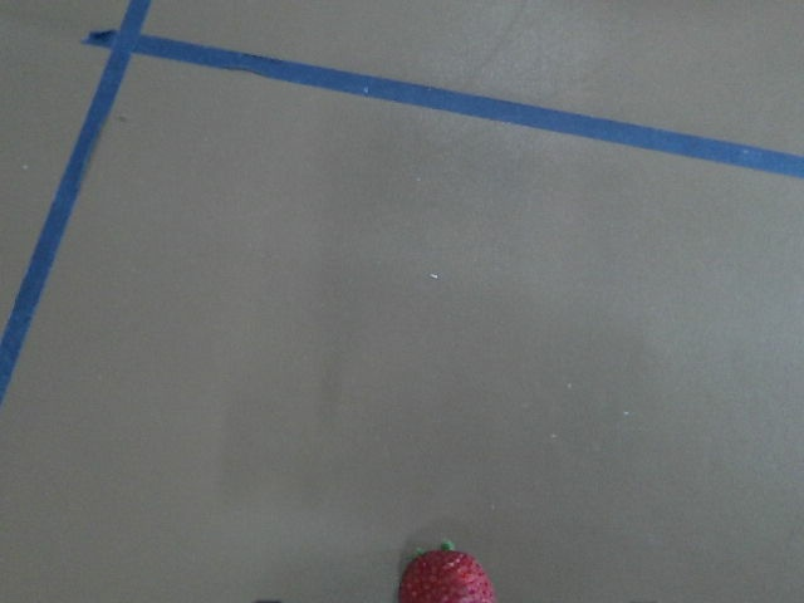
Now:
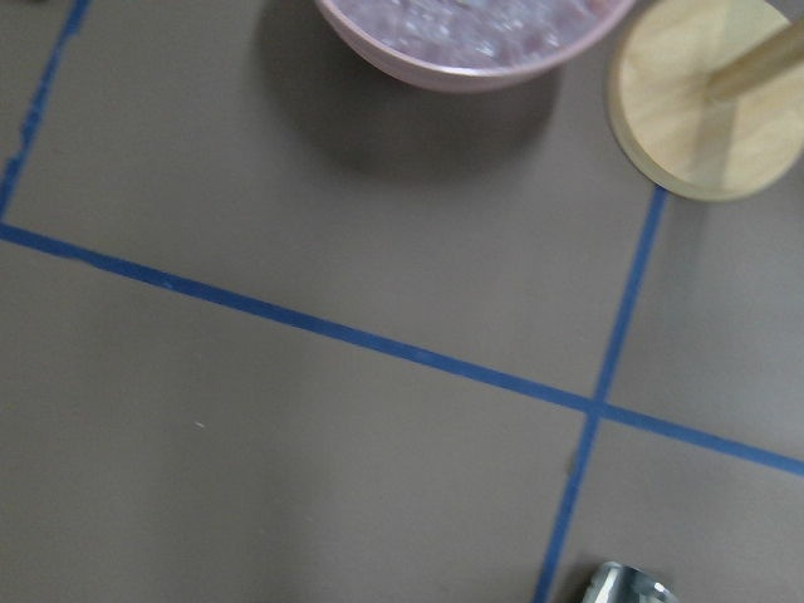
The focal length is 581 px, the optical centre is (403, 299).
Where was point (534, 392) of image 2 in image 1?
out of view
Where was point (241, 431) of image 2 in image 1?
[493, 284]
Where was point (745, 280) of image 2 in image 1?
out of view
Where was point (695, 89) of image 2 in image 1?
out of view
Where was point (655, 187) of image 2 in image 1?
out of view
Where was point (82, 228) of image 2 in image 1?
[244, 29]
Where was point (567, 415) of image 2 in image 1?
out of view
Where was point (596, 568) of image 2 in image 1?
out of view
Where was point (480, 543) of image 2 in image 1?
out of view
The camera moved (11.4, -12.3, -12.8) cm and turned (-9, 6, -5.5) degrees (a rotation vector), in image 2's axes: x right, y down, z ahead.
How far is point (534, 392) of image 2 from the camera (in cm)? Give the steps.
Match in image 1: out of view, so can't triangulate
Depth by eye ≈ 38.2 cm
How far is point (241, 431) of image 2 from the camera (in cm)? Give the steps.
Match in image 1: (493, 284)
Lens distortion: small
Corrected for the turn = (493, 284) rotated by (9, -6, 5.5) degrees = (438, 198)
Shift in y = 198 - 431 = -233 px
Pixels from centre = 198 - 299 = -101 px
Depth = (focal length * move down - pixels from centre * move ahead) / shift = (581 * (-12.3) - (-101) * (-12.8)) / (-233) = (-7146.3 - 1292.8) / (-233) = -8439.1 / (-233) = 36.2 cm
